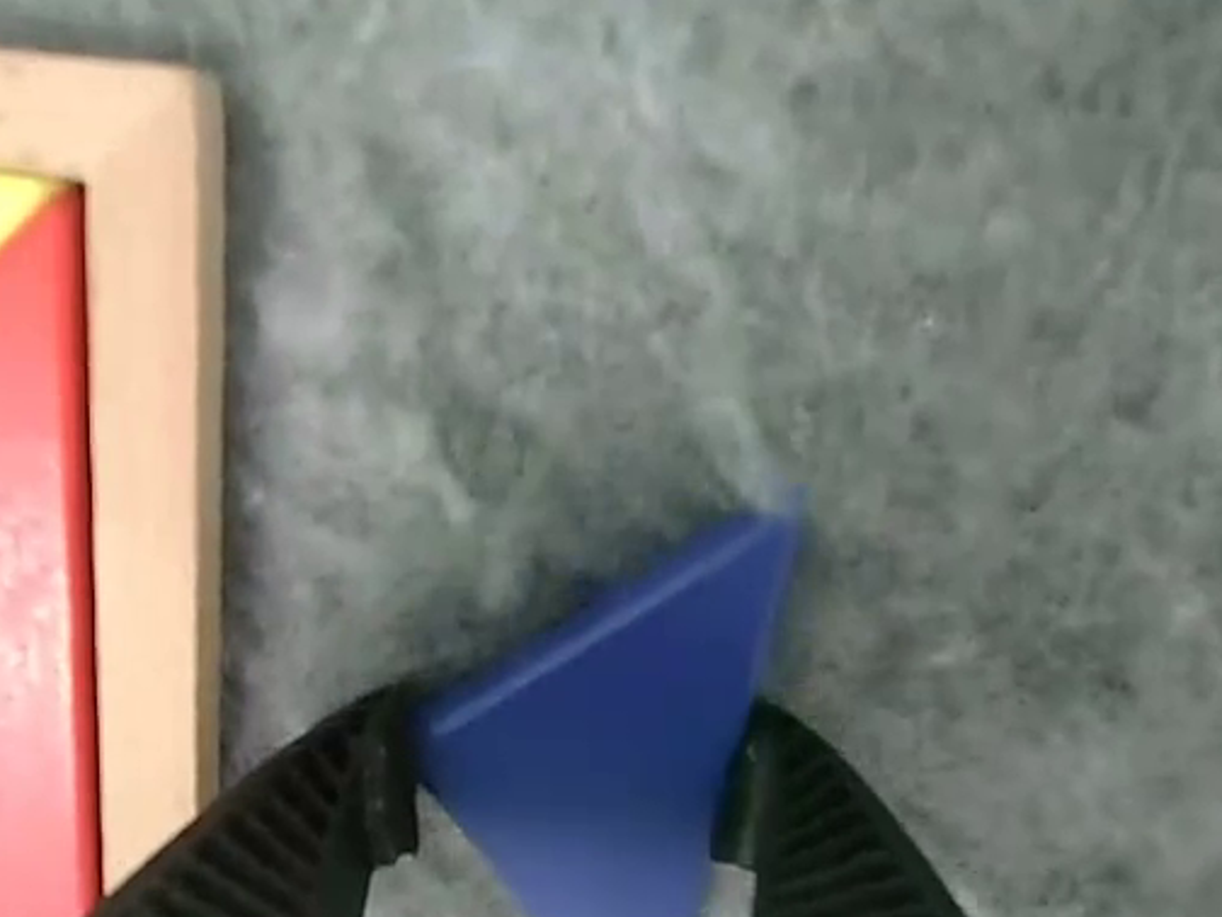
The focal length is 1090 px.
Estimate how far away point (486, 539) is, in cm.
11.1
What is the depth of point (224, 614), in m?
0.114
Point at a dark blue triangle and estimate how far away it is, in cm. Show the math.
Position in the image: (609, 753)
Endpoints: (423, 708), (723, 787)
Apparent span = sqrt((723 - 423)**2 + (787 - 708)**2) = 310 px
True span ~ 3.2 cm
Distance = focal length * true span / apparent span = 1090 * 3.2 / 310 = 11.3 cm
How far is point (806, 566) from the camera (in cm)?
11.2
